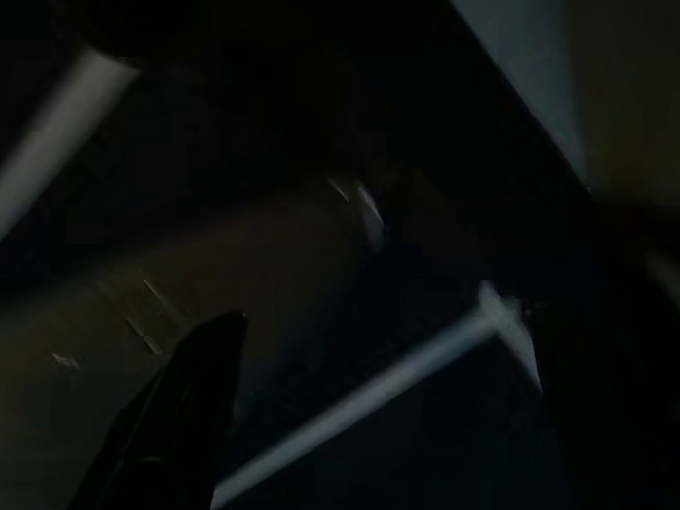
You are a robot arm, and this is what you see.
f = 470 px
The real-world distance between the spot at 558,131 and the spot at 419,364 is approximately 35.4 centimetres.
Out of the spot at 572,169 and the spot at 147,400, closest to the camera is the spot at 147,400.
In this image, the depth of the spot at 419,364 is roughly 64.2 centimetres.
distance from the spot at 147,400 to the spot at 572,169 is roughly 61.7 centimetres
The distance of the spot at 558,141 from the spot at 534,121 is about 4.0 centimetres.
